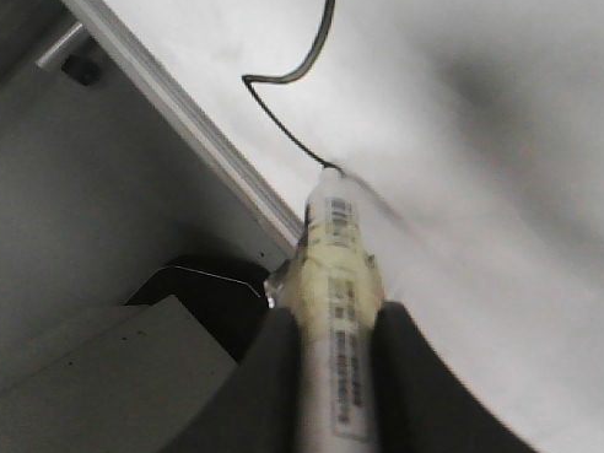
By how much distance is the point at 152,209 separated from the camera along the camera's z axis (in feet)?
3.95

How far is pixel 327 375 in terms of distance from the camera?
0.332 feet

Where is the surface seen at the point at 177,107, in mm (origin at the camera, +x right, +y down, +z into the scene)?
(-50, -48, 242)

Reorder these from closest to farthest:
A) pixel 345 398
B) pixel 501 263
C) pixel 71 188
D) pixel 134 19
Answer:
pixel 345 398, pixel 501 263, pixel 134 19, pixel 71 188

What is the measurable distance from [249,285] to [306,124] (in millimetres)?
900

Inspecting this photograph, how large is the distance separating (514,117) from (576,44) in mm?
22

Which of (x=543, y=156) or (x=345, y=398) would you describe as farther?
(x=543, y=156)

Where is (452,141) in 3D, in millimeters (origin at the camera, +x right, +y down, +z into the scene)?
(38, -21, 148)

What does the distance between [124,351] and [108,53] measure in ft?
2.00

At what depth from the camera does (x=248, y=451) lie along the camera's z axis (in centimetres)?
7.1

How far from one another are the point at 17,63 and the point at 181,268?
0.61 meters

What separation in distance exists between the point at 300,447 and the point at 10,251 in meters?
1.35

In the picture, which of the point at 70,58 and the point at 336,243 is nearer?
the point at 336,243

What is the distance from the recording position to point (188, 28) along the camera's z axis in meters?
0.21

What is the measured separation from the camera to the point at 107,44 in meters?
0.26

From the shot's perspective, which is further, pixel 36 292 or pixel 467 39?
pixel 36 292

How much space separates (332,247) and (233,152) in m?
0.11

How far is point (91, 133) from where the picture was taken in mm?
1252

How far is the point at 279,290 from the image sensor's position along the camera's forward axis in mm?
149

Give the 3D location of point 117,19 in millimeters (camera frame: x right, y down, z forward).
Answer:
(-75, -85, 248)

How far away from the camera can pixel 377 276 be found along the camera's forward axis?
142mm

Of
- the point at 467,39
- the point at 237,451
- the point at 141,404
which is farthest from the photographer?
the point at 141,404

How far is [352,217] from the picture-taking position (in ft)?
0.50
